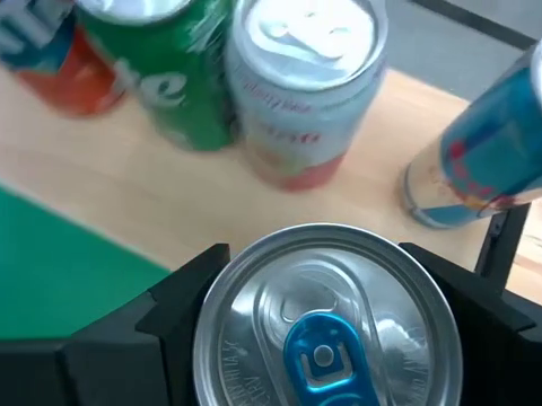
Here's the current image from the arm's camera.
Prompt: Quick check: how far is the point at (x=108, y=305) from the point at (x=303, y=41), in millimeters? No need to be exact.
Response: roughly 337 millimetres

Prompt: i need the depth for the point at (x=400, y=261)
Report lengths in millimeters. No need to be exact.
Response: roughly 75 millimetres

Prompt: Seen from the camera, which is farther off, the point at (x=303, y=41) or the point at (x=217, y=61)?
Response: the point at (x=217, y=61)

Prompt: How far from the point at (x=307, y=113) is the point at (x=217, y=61), in millimeters? No need to be exact.
Response: roughly 52 millimetres

Prompt: In this photo, does the point at (x=51, y=355) lie less than 16 millimetres from the point the shot was taken from?
Response: nope

Prompt: More than 190 millimetres between the camera and the point at (x=316, y=285)?
Response: nope

Prompt: Is it more than 200 millimetres from the camera to the point at (x=108, y=305)?
Response: yep

